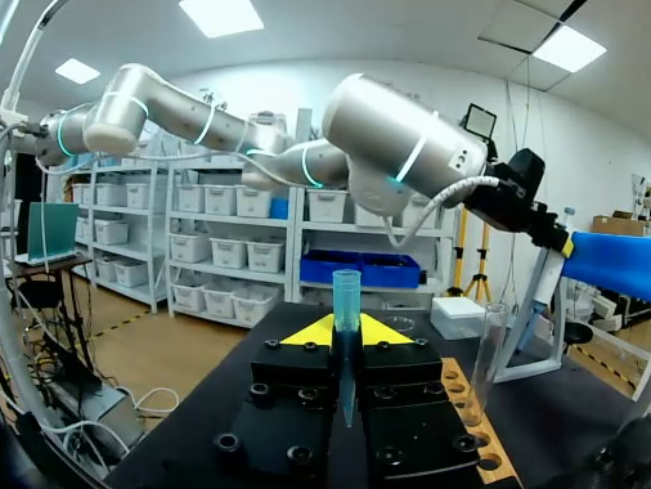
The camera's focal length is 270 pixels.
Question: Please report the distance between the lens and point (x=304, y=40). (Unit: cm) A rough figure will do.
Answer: About 200 cm.

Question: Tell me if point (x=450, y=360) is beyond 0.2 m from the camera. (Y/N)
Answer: Y

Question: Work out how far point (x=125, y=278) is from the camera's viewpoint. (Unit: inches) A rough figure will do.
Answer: 92 in or so.

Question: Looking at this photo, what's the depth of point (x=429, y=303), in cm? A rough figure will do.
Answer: The camera is 226 cm from point (x=429, y=303).

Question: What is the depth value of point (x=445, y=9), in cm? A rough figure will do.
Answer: 130 cm or so.

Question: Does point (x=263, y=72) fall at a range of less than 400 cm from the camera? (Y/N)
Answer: Y

